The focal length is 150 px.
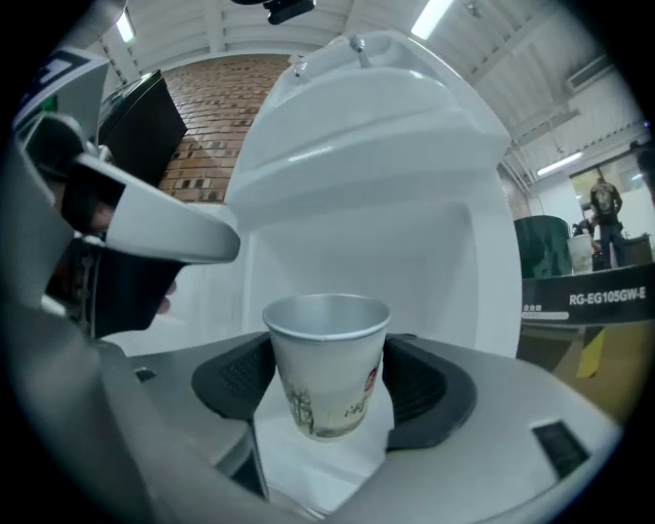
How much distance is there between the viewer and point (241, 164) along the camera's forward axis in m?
0.173

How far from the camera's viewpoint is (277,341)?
0.063 meters

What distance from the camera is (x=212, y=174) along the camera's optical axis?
55.3cm

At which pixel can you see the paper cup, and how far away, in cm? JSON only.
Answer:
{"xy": [329, 367], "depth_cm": 5.6}

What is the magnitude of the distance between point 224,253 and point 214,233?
0.050ft

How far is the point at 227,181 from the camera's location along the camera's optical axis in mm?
567

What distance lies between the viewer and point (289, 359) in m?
0.061

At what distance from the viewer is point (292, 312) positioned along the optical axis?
3.66 inches

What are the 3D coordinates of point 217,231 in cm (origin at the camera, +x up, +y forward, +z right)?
(1.5, 7.8, -6.3)

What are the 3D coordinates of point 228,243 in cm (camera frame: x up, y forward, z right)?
(1.0, 8.8, -6.2)

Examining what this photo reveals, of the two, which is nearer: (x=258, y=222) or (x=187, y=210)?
(x=187, y=210)

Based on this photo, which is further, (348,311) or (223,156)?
(223,156)

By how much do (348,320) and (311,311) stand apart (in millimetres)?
25

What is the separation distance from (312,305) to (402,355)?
6.1 cm

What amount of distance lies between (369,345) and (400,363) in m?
0.022

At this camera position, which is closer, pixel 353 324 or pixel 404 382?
pixel 404 382

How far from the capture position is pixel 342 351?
0.055 meters

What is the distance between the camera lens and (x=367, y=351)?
0.060 meters
